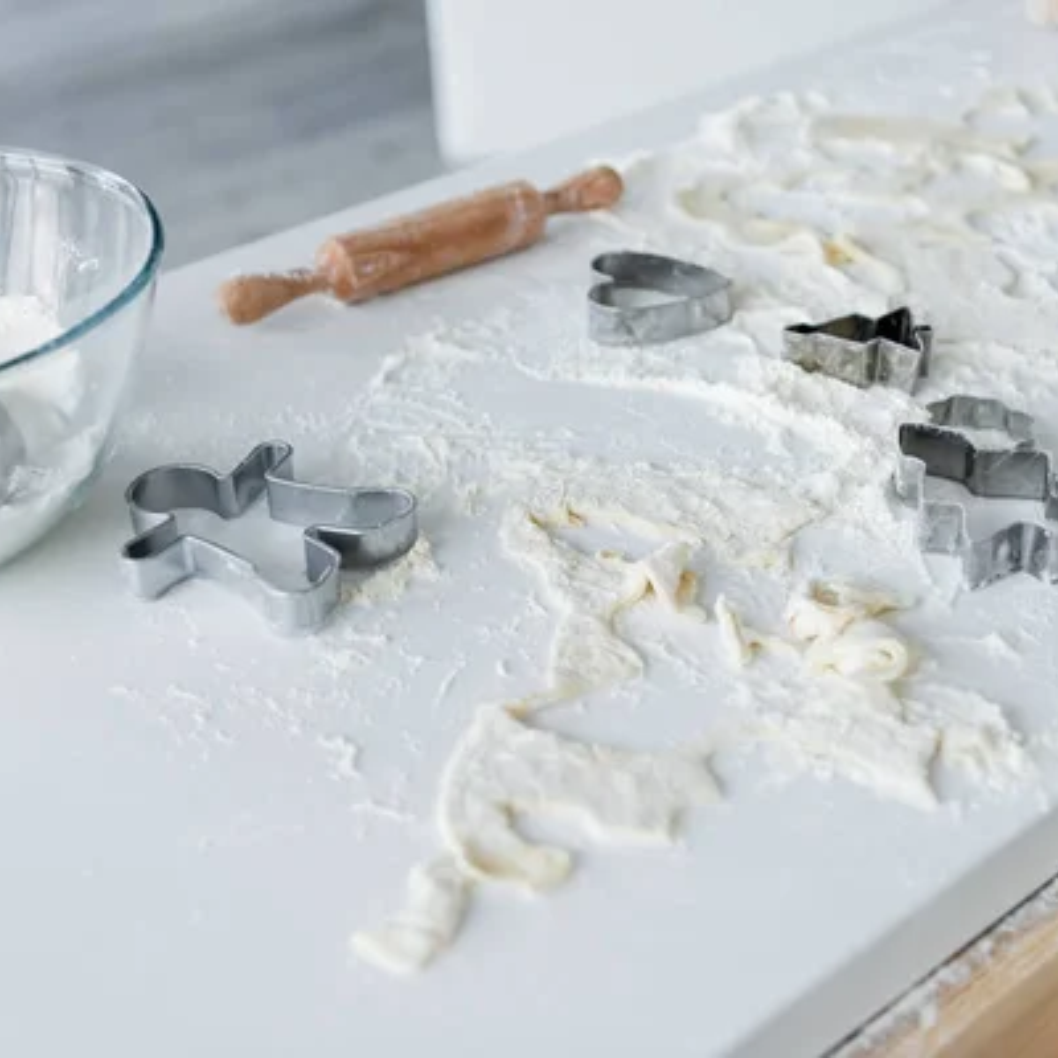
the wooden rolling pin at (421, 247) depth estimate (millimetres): 1268
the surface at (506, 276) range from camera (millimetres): 1288
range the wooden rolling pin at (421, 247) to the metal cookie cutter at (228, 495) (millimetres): 215
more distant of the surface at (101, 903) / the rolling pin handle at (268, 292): rolling pin handle at (268, 292)
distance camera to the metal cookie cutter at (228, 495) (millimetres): 1104
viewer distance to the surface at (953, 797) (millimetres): 959
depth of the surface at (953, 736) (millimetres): 978
